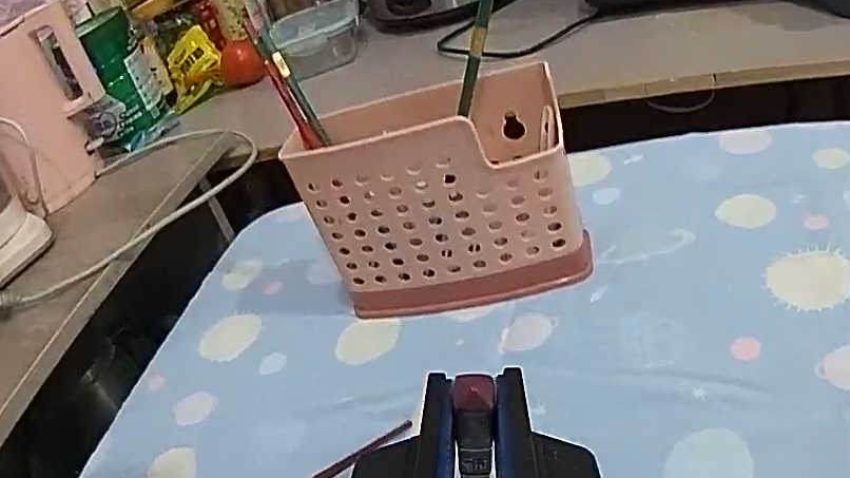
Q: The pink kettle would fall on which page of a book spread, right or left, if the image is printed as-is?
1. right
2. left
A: 2
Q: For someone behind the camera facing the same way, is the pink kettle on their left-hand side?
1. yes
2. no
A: 1
